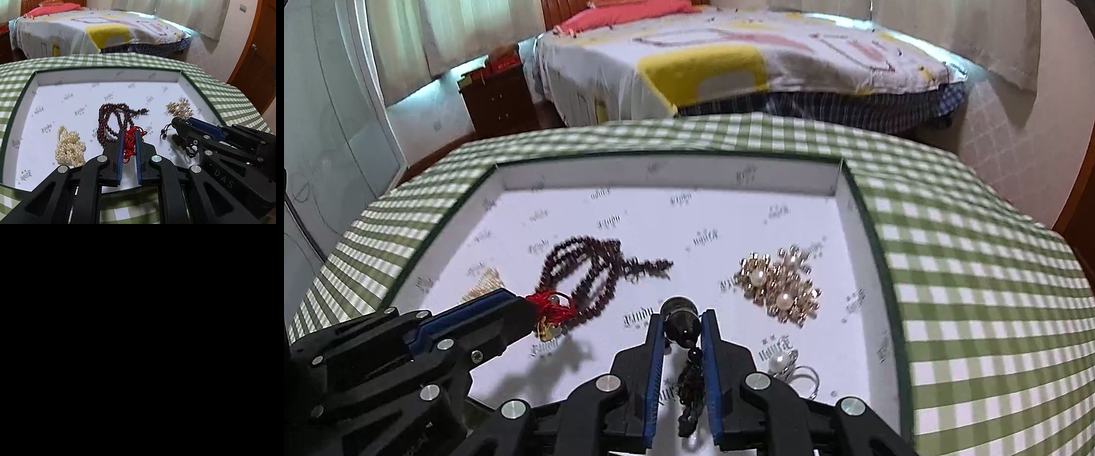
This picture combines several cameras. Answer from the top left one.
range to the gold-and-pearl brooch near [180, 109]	0.219 meters
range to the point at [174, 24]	1.266 meters
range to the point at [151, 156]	0.080 meters
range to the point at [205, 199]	0.045 meters
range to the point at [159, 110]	0.223 meters
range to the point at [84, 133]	0.159 meters
